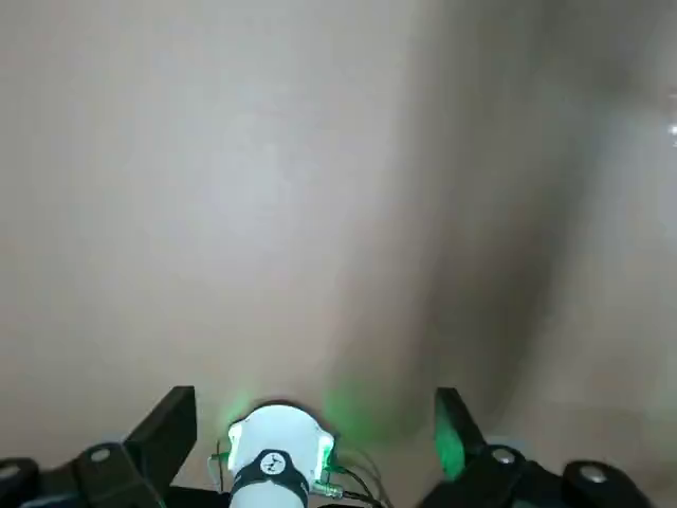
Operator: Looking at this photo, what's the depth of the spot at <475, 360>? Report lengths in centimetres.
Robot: 67.8
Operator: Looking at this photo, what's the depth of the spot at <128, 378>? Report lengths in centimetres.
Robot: 71.9
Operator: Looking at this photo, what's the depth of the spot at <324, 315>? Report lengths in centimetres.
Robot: 65.0
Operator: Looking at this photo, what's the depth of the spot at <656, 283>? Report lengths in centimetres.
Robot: 60.9
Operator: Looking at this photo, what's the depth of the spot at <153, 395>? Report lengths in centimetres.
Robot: 73.5
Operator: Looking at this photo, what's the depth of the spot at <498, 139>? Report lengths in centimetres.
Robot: 52.8
